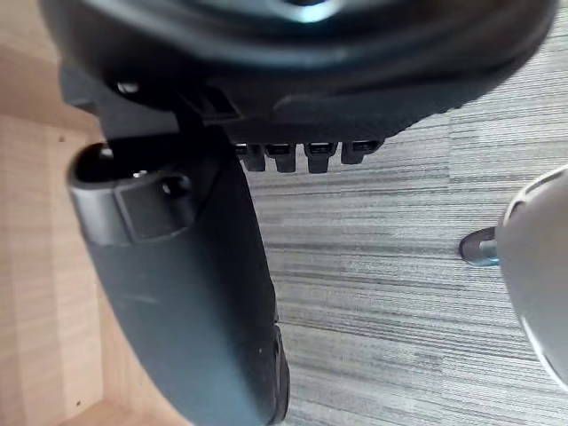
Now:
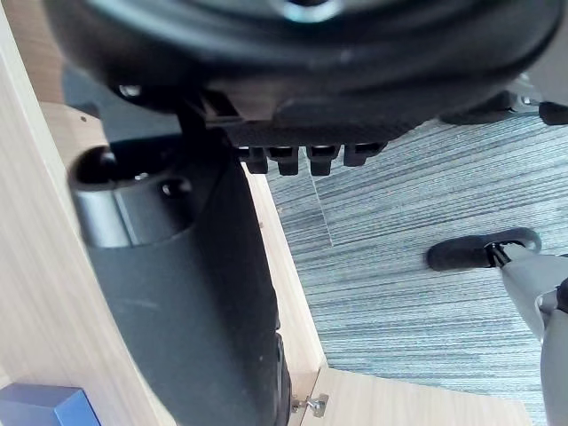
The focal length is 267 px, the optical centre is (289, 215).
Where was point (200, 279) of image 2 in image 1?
on the gripper
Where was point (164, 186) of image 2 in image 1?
on the gripper
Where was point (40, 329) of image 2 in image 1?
out of view
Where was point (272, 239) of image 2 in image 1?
hidden
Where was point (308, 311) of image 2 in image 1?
hidden
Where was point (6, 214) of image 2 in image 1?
out of view
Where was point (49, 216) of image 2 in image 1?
out of view
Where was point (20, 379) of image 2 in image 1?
out of view
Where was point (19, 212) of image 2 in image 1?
out of view
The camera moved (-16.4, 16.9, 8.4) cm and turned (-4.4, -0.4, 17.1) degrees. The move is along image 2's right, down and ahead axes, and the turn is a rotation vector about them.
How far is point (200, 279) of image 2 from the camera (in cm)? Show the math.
Match in image 1: it moves with the camera, so can't triangulate
Estimated depth ≈ 5.6 cm
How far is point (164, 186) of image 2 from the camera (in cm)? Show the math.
Match in image 1: it moves with the camera, so can't triangulate
Estimated depth ≈ 4.8 cm
